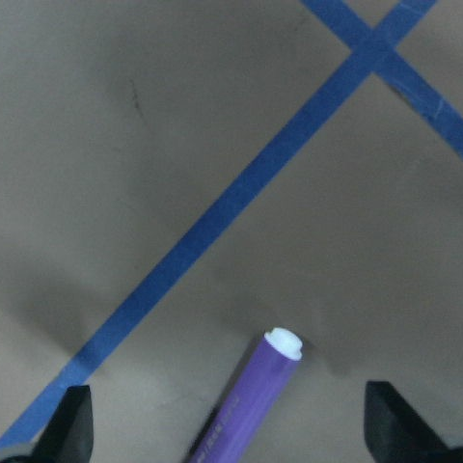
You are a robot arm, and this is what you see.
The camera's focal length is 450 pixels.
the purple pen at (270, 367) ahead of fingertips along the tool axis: 0.5 cm
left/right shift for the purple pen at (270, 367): 1.7 cm to the right
